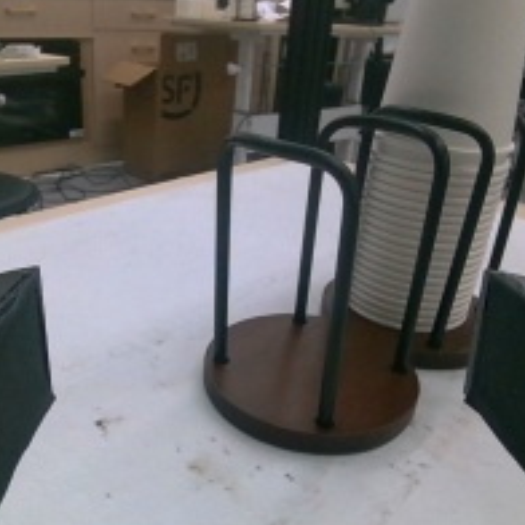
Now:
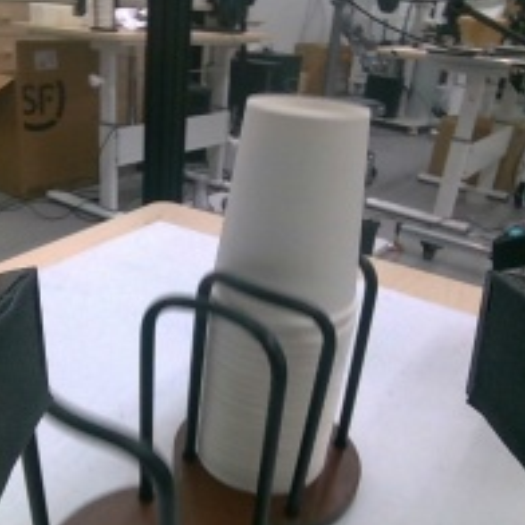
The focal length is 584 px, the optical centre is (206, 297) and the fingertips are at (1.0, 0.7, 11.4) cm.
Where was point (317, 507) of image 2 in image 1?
[458, 347]
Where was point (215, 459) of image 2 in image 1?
[361, 299]
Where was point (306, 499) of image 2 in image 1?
[449, 338]
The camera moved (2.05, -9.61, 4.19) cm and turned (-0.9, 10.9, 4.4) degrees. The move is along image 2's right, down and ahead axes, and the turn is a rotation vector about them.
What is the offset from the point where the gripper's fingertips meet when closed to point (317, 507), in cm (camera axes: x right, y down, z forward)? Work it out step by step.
Same point in image 1: (458, 347)
Lens distortion: small
Without the rotation = (458, 347) rotated by (0.9, -10.9, -4.4) degrees = (337, 321)
Parallax in y = 321 - 507 = -186 px
Pixels from centre = 321 - 297 = 24 px
Depth = (focal length * move down - pixels from centre * move ahead) / parallax = (584 * (-9.61) - 24 * 4.19) / (-186) = (-5612.24 - 100.56) / (-186) = -5712.8 / (-186) = 30.7 cm
Right of the camera = (x - centre x) * depth / focal length = (317 - 206) * 30.7 / 584 = 5.8 cm
Down from the camera = (y - centre y) * depth / focal length = (507 - 297) * 30.7 / 584 = 11.0 cm
Offset = (right, down, depth) - fingertips = (5.8, 11.0, 30.7) - (1.0, 0.7, 11.4) = (4.8, 10.3, 19.3) cm
Between the fingers? no
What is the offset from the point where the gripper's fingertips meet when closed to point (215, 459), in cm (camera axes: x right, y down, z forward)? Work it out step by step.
Same point in image 1: (361, 299)
Lens distortion: small
Without the rotation = (361, 299) rotated by (0.9, -10.9, -4.4) degrees = (246, 283)
Parallax in y = 283 - 459 = -176 px
Pixels from centre = 283 - 297 = -14 px
Depth = (focal length * move down - pixels from centre * move ahead) / parallax = (584 * (-9.61) - (-14) * 4.19) / (-176) = (-5612.24 - (-58.66)) / (-176) = -5553.58 / (-176) = 31.6 cm
Right of the camera = (x - centre x) * depth / focal length = (215 - 206) * 31.6 / 584 = 0.5 cm
Down from the camera = (y - centre y) * depth / focal length = (459 - 297) * 31.6 / 584 = 8.8 cm
Offset = (right, down, depth) - fingertips = (0.5, 8.8, 31.6) - (1.0, 0.7, 11.4) = (-0.5, 8.1, 20.2) cm
Between the fingers? no
